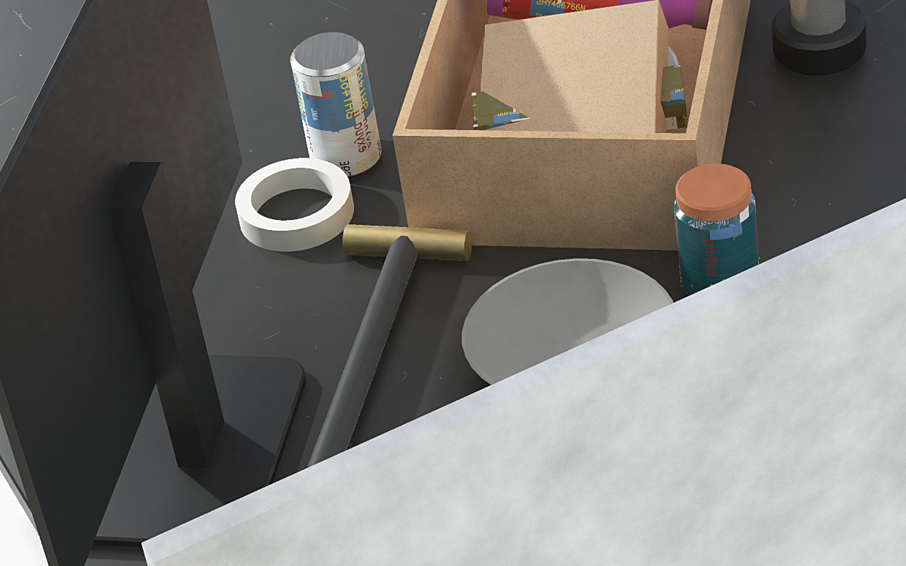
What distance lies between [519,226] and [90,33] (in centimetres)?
51.4

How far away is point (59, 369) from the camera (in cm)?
191.7

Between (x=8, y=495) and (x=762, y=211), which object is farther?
(x=8, y=495)

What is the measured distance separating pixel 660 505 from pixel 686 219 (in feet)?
1.438

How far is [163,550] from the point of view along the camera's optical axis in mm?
1640

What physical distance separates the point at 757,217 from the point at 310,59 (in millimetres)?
420

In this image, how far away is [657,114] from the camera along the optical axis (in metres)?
2.351

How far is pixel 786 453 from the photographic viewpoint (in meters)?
1.862

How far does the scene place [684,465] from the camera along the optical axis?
1818mm

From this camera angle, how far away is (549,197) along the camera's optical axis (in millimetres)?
2313

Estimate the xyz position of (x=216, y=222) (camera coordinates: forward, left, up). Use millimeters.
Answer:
(2267, 198, 51)

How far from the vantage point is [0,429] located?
225.5 cm

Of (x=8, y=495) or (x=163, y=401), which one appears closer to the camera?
(x=163, y=401)

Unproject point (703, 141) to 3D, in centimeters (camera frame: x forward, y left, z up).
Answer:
(229.0, -21.2, 12.0)

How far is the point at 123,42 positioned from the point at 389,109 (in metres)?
0.539

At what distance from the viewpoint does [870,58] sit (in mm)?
2502

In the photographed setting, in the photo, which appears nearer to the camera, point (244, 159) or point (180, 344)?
point (180, 344)
